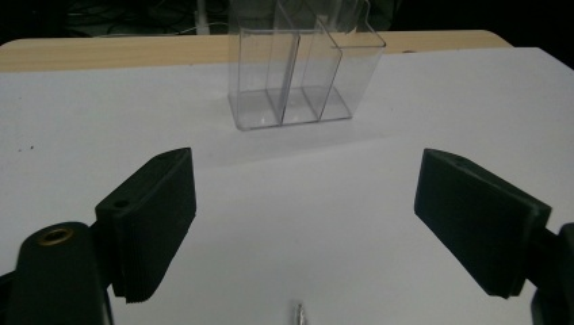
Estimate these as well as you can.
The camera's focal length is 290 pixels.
What's the distance from my viewpoint to the spot at x=406, y=111? (Unit: centimeters)
33.9 cm.
Depth ordering question: the spot at x=546, y=99 in front of the spot at x=236, y=178 relative to the camera? (Y/N)
N.
Depth to the spot at x=168, y=297, please. (Unit: centimeters)
18.5 cm.
please estimate depth for the spot at x=358, y=20
(Unit: centimeters)
27.3 cm.
From where this photo was taken, how far away is the spot at x=570, y=201? (Unit: centimeters)
29.3 cm.
Compute the norm of the vector from the spot at x=385, y=122 to the spot at x=236, y=178. (Unit: centimeters)
17.7 cm.
